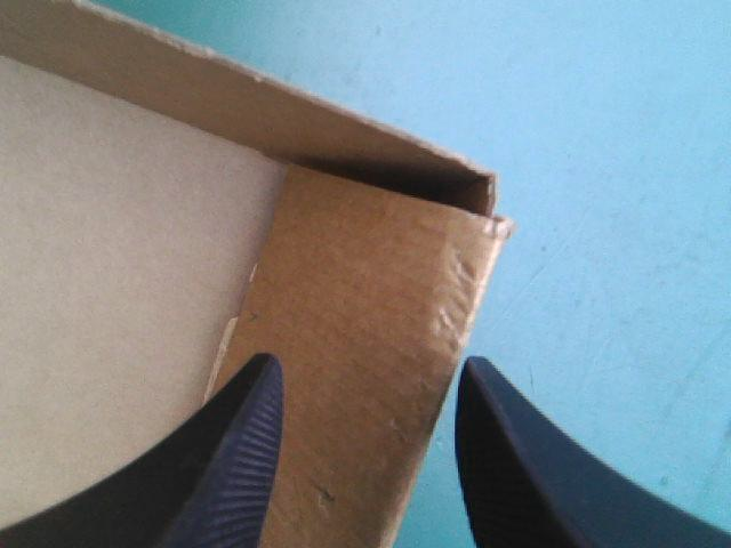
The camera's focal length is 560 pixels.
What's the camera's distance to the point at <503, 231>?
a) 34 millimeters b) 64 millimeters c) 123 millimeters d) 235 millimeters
c
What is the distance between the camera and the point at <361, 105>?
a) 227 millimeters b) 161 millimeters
a
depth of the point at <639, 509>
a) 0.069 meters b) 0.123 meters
a
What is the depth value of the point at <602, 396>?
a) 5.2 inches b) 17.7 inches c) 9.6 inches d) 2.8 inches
c
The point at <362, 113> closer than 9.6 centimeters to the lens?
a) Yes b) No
b
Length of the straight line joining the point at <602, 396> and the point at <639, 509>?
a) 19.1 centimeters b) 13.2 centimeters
a
